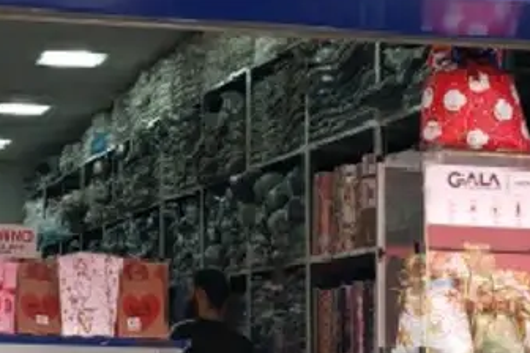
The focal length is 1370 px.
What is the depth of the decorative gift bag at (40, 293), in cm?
520.2
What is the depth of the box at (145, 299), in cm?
527.3
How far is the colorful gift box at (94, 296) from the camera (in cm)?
523.9
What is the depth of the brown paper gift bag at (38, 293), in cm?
481.6
